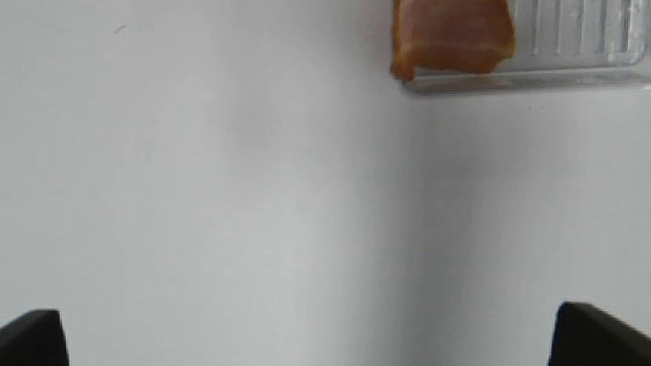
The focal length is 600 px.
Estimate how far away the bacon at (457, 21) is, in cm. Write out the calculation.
Actual span: about 5.8 cm
Endpoints: (393, 20), (512, 22)
Apparent span = sqrt((512 - 393)^2 + (22 - 20)^2) = 119 px
Depth = focal length * actual span / apparent span = 600 * 5.8 / 119 = 29.2 cm
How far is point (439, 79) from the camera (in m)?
0.310
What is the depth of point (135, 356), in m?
0.343
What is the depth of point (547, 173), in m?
0.317
